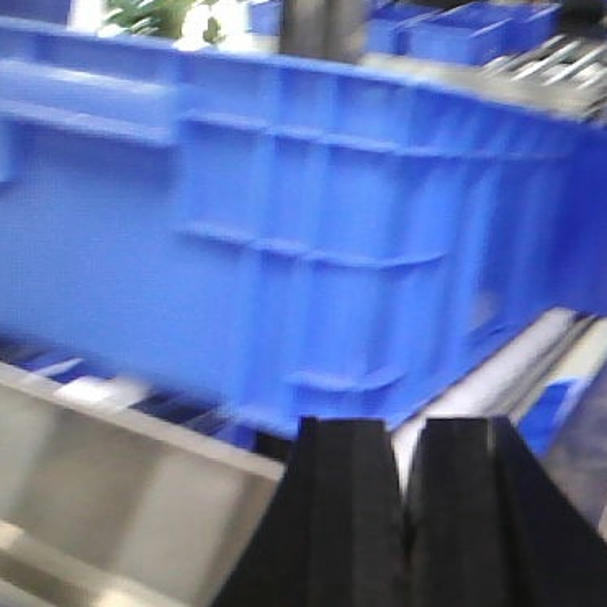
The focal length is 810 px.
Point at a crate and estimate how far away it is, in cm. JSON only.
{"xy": [282, 238], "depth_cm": 37.5}
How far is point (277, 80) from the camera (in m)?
0.357
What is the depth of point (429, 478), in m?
0.098
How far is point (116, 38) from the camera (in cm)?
38.1
